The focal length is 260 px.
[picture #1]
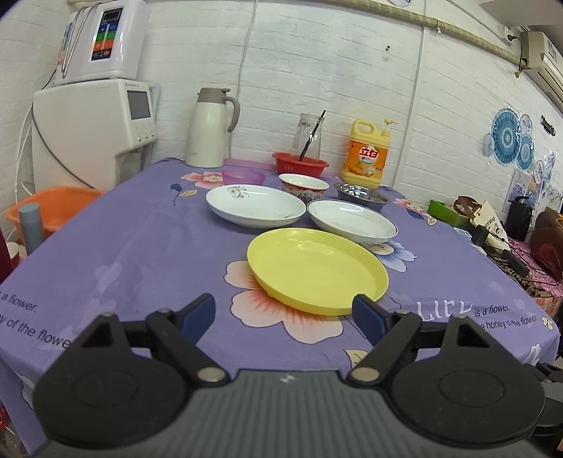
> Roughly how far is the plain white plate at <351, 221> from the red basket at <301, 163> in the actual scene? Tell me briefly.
12.5 inches or so.
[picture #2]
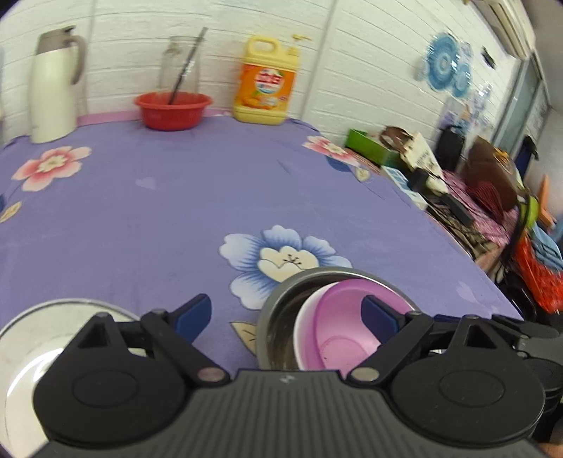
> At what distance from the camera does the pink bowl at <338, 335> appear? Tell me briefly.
Maybe 7.5 inches.
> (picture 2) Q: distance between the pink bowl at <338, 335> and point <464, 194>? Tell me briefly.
~44.1 inches
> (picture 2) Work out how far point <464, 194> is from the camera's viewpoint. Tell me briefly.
Somewhere near 38.8 inches.
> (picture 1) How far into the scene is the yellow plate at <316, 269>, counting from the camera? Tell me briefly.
About 13.6 inches.
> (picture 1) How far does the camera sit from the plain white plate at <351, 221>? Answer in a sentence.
Its depth is about 20.4 inches.
